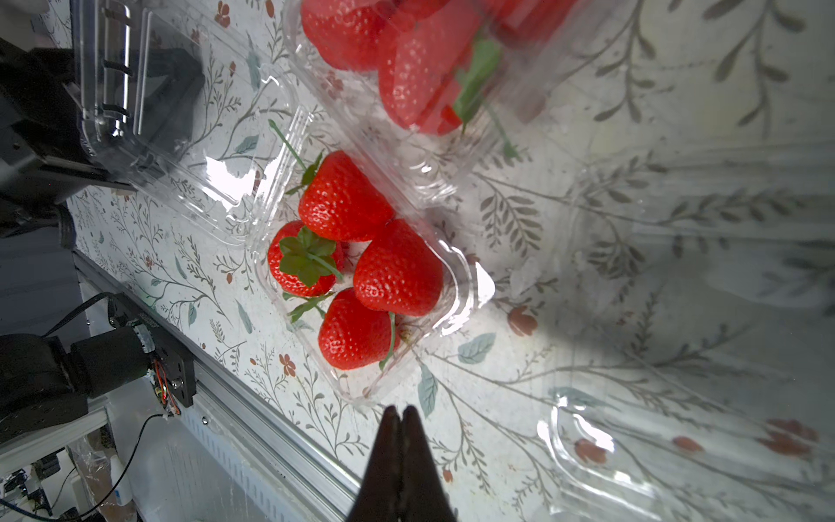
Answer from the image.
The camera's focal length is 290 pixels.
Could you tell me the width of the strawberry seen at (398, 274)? approx. 3.8 cm
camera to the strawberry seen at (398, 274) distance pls approx. 12.2 cm
